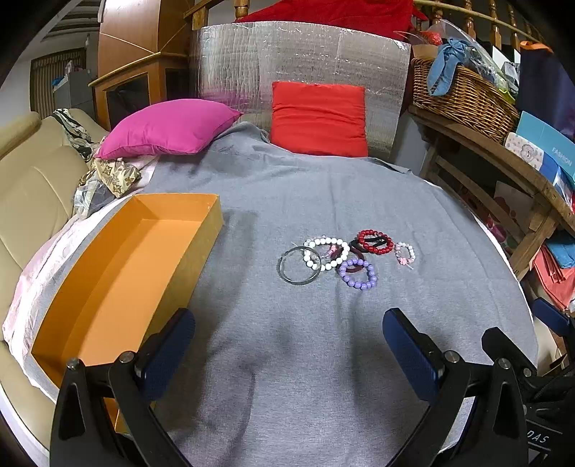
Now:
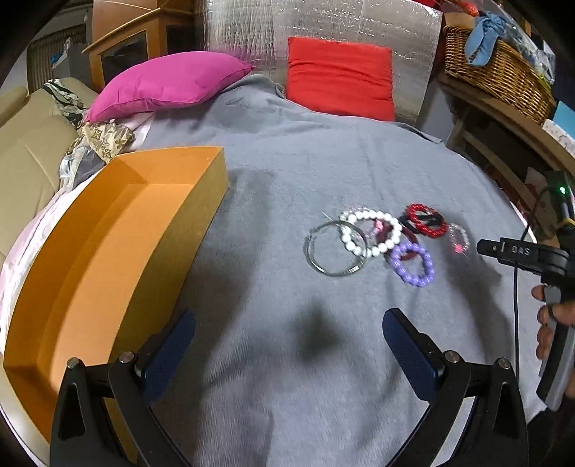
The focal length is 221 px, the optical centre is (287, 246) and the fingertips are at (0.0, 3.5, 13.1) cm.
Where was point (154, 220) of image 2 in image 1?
[168, 248]
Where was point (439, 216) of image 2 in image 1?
[386, 237]
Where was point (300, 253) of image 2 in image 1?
[274, 270]
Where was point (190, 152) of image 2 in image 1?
[193, 198]
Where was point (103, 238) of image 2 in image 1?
[125, 262]
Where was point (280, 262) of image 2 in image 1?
[260, 277]
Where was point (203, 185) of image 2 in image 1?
[206, 225]
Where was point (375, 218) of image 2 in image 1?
[330, 243]
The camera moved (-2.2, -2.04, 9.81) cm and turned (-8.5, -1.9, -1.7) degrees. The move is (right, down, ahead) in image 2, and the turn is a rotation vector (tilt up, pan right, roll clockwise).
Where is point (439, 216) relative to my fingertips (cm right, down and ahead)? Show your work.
Match in image 1: (386, 237)
Lens distortion: too large to triangulate
Depth by eye: about 25.1 cm
Right of the camera: about 21.0 cm
Down from the camera: about -4.2 cm
From the fingertips = (right, down, depth) - fingertips = (21.0, -4.2, 25.1) - (0.0, 3.5, 13.1) = (21.0, -7.7, 12.0) cm
Between the fingers? no
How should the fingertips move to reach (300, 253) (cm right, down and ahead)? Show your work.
Match in image 1: (274, 270)
Lens distortion: small
With the camera's turn undone = (274, 270) rotated by (8.5, 1.9, 1.7) degrees = (281, 237)
Shift in x = 281 - 300 = -19 px
Pixels from centre = 281 - 287 = -6 px
Depth = (focal length * move right - pixels from centre * move ahead) / shift = (221 * (-2.2) - (-6) * 9.81) / (-19) = (-486.2 - (-58.86)) / (-19) = -427.34 / (-19) = 22.5 cm
Right of the camera = (x - centre x) * depth / focal length = (300 - 287) * 22.5 / 221 = 1.3 cm
Down from the camera = (y - centre y) * depth / focal length = (253 - 246) * 22.5 / 221 = 0.7 cm
From the fingertips = (right, down, depth) - fingertips = (1.3, 0.7, 22.5) - (0.0, 3.5, 13.1) = (1.3, -2.8, 9.4) cm
Between the fingers? no
